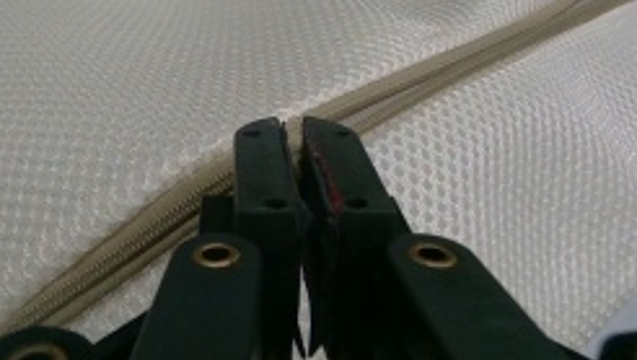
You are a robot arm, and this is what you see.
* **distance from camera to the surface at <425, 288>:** 68 mm
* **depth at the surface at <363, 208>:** 80 mm
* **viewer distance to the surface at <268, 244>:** 80 mm
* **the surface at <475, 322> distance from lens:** 63 mm
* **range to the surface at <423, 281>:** 69 mm
